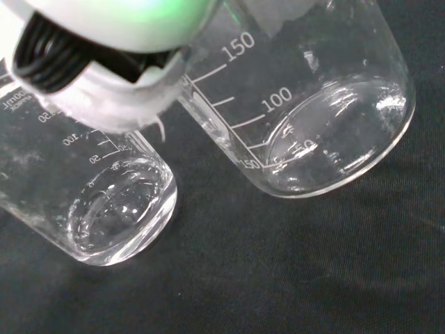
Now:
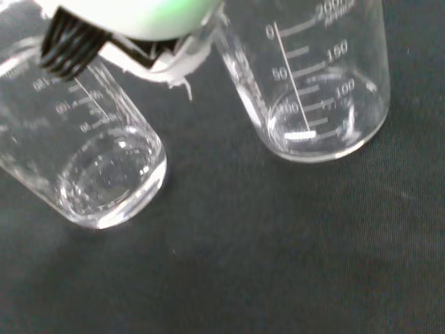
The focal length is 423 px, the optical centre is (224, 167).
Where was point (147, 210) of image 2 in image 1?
[154, 247]
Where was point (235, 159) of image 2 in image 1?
[249, 189]
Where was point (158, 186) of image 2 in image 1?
[167, 220]
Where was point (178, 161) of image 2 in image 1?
[189, 192]
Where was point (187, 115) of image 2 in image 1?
[200, 142]
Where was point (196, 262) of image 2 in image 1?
[203, 308]
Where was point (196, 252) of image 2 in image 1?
[204, 295]
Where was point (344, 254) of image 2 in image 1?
[374, 301]
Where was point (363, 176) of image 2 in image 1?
[394, 206]
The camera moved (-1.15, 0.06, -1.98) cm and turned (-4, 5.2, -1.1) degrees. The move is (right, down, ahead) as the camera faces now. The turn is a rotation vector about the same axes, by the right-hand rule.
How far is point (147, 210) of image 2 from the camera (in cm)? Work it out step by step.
Match in image 1: (154, 247)
Lens distortion: small
Corrected for the turn = (154, 247) rotated by (4, -5.2, 1.1) degrees = (114, 216)
Disparity in x = 114 - 147 = -33 px
Pixels from centre = 114 - 224 = -110 px
Depth = (focal length * move right - pixels from centre * move ahead) / disparity = (423 * (-1.15) - (-110) * (-1.98)) / (-33) = (-486.45 - 217.8) / (-33) = -704.25 / (-33) = 21.3 cm
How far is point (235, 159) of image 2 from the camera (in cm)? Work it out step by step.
Match in image 1: (249, 189)
Lens distortion: small
Corrected for the turn = (249, 189) rotated by (4, -5.2, 1.1) degrees = (210, 160)
Disparity in x = 210 - 235 = -25 px
Pixels from centre = 210 - 224 = -14 px
Depth = (focal length * move right - pixels from centre * move ahead) / disparity = (423 * (-1.15) - (-14) * (-1.98)) / (-25) = (-486.45 - 27.72) / (-25) = -514.17 / (-25) = 20.6 cm
